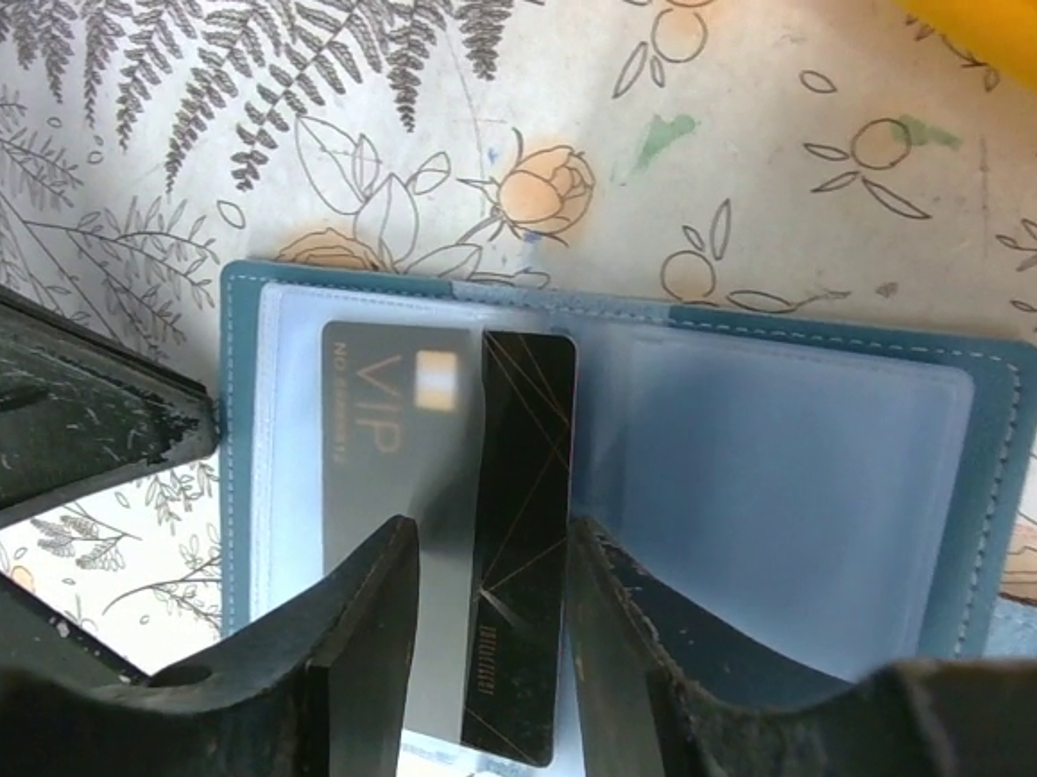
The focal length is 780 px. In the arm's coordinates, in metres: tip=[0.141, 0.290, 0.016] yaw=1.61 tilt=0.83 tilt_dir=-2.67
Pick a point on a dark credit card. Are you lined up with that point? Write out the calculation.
Dark credit card: at (525, 537)
Going straight down, the gripper lands at: (490, 533)
Offset right in the picture ≈ 0.008 m
Offset up in the picture ≈ 0.000 m
Picture right, in the arm's axes = (cos(yaw), sin(yaw)) = (cos(1.61), sin(1.61)) = (-0.039, 0.999)
Picture up, in the arm's axes = (-sin(yaw), cos(yaw)) = (-0.999, -0.039)
Move = offset right × picture right + offset up × picture up = 0.008 × (-0.039, 0.999) + 0.000 × (-0.999, -0.039) = (0.000, 0.008) m
Goal = tip + move = (0.141, 0.290) + (0.000, 0.008) = (0.141, 0.298) m
Distance to move = √(0.000² + 0.008²) = 0.008 m
Lined up (within 0.02 m)? 0.008 < 0.02, so yes
